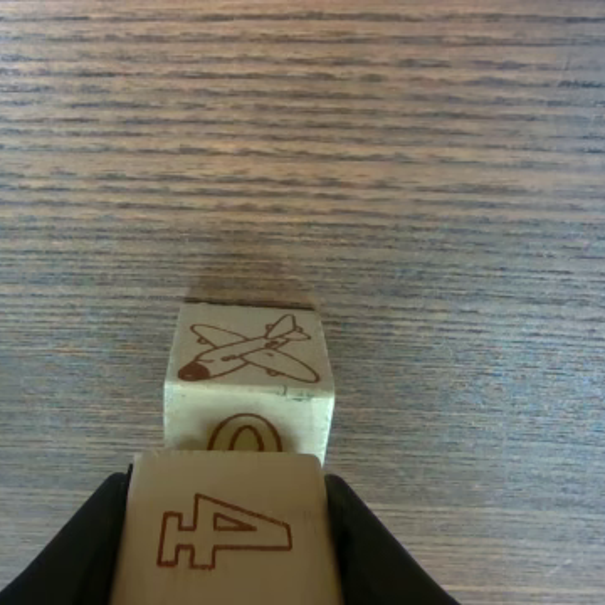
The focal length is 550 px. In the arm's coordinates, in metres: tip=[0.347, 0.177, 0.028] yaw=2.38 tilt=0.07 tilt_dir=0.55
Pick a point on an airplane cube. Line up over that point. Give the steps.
Airplane cube: pixel (247, 357)
Going straight down, the gripper lands at: (228, 469)
Error right in the image ≈ 0.003 m
Error up in the image ≈ 0.018 m
Image right, in the arm's axes = (cos(yaw), sin(yaw)) = (cos(2.38), sin(2.38)) = (-0.724, 0.690)
Image up, in the arm's axes = (-sin(yaw), cos(yaw)) = (-0.690, -0.724)
Move = error right × image right + error up × image up = 0.003 × (-0.724, 0.690) + 0.018 × (-0.690, -0.724) = (-0.015, -0.011) m
Target = tip + move = (0.347, 0.177) + (-0.015, -0.011) = (0.332, 0.166) m
Length of the move = √((-0.015)² + (-0.011)²) = 0.019 m
Already lined up (within 0.02 m)? 0.019 < 0.02, so yes
